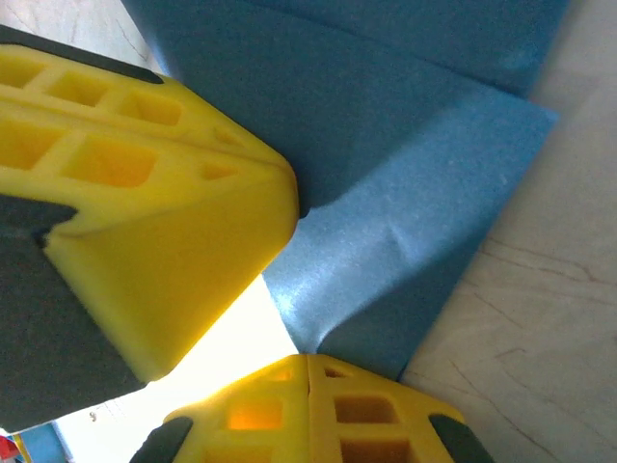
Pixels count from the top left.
### Looking at this photo, what's the depth of the paper located at (405, 222), in centimeters? Just the number.
6.0

### If I'm looking through this camera, how far away is the surface at (249, 122), in centimeters? Just the number.
7.3

### How long would a straight line from the surface at (212, 98) to the paper located at (405, 222) be, in centimeters? Just the number.
4.6

### What's the 3D distance the surface at (119, 428) to the surface at (197, 96), in centimeters? Just the number.
29.9

### In three-dimensional space, how far apart are the surface at (249, 122) and the surface at (59, 392), in centimeters? Just the number.
5.6

### camera to the surface at (212, 98) distance pls
[centimeters] Just the number.
7.7

### Is the surface at (119, 428) farther from the camera than the surface at (59, 392), or is it the other way around?
surface at (119, 428)

### distance from the surface at (598, 443) to the surface at (480, 413), in centimeters? Just the number.
1.6

